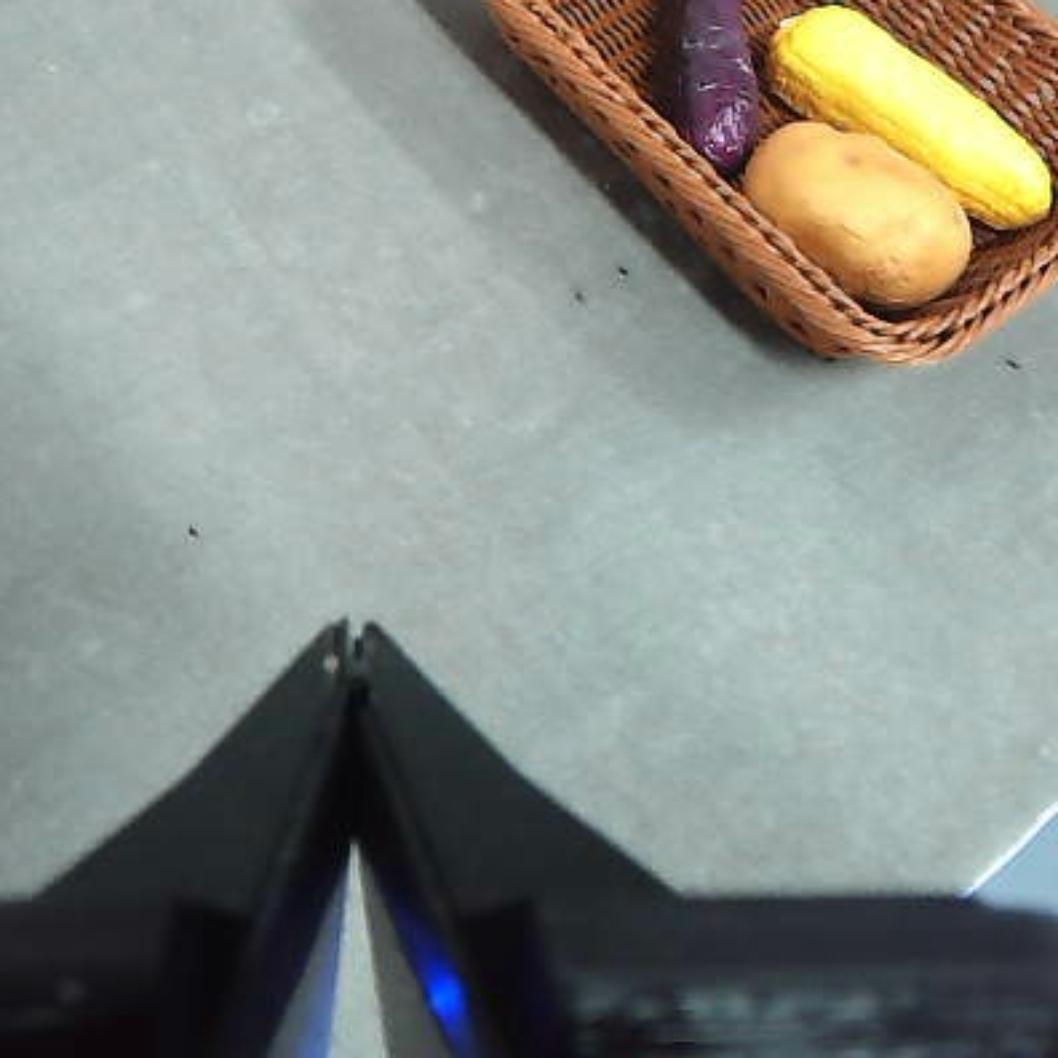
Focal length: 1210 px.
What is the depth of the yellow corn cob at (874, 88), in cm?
49.5
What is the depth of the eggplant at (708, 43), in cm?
49.9
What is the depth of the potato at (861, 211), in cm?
46.3
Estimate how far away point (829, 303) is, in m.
0.442
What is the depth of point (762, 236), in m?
0.454
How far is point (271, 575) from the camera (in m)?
0.447
